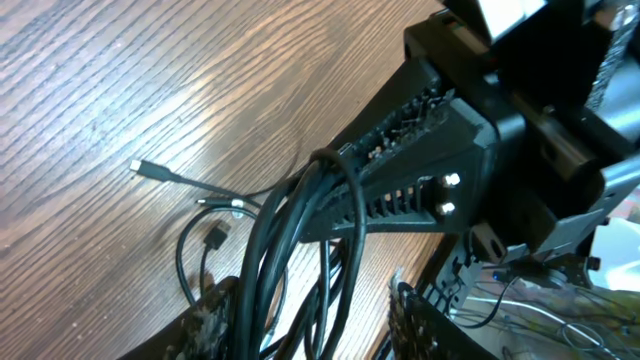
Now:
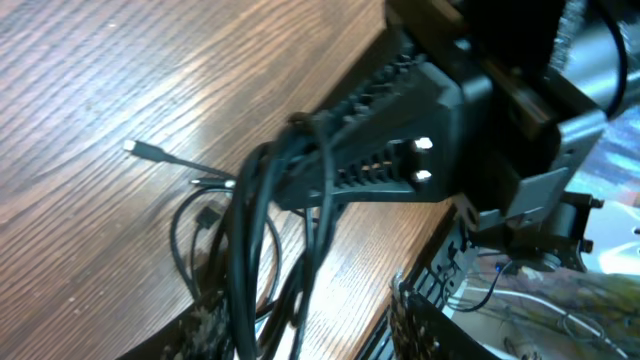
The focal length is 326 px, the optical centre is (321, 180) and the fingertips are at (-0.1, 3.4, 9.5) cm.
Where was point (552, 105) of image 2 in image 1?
[590, 147]
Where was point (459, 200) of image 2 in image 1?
[482, 231]
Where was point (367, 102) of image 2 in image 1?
[394, 137]
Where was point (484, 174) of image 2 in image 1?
[511, 210]
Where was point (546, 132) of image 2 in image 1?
[585, 174]
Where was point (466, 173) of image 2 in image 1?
[492, 206]
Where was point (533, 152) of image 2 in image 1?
[568, 192]
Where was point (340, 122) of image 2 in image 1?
[367, 157]
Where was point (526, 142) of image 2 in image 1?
[560, 181]
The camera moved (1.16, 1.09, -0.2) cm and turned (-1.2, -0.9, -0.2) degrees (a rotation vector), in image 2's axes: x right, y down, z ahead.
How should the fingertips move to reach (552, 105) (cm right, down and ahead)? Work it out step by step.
Match in image 1: (590, 147)
Lens distortion: small
Without the rotation = (590, 147) rotated by (1.2, 0.9, 0.2) degrees = (599, 141)
Shift in x = 599 − 552 = 47 px
Pixels from centre = 599 − 321 = 278 px
Depth = (focal length × move right − pixels from centre × move ahead) ÷ shift = (326 × 1.16 − 278 × (-0.2)) ÷ 47 = (378.16 − (-55.6)) ÷ 47 = 433.76 ÷ 47 = 9.2 cm
Right of the camera = (x − centre x) × depth ÷ focal length = (552 − 321) × 9.2 ÷ 326 = 6.5 cm
Down from the camera = (y − centre y) × depth ÷ focal length = (105 − 180) × 9.2 ÷ 326 = -2.1 cm
From the fingertips = (right, down, depth) − fingertips = (6.5, -2.1, 9.2) − (-0.1, 3.4, 9.5) = (6.6, -5.5, -0.3) cm
Between the fingers? no
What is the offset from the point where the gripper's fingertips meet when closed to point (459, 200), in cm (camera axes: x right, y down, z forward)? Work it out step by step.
Match in image 1: (482, 231)
Lens distortion: small
Without the rotation = (482, 231) rotated by (1.2, 0.9, 0.2) degrees = (488, 225)
Shift in x = 488 − 459 = 29 px
Pixels from centre = 488 − 321 = 167 px
Depth = (focal length × move right − pixels from centre × move ahead) ÷ shift = (326 × 1.16 − 167 × (-0.2)) ÷ 29 = (378.16 − (-33.4)) ÷ 29 = 411.56 ÷ 29 = 14.2 cm
Right of the camera = (x − centre x) × depth ÷ focal length = (459 − 321) × 14.2 ÷ 326 = 6.0 cm
Down from the camera = (y − centre y) × depth ÷ focal length = (200 − 180) × 14.2 ÷ 326 = 0.9 cm
From the fingertips = (right, down, depth) − fingertips = (6.0, 0.9, 14.2) − (-0.1, 3.4, 9.5) = (6.1, -2.5, 4.7) cm
Between the fingers? no
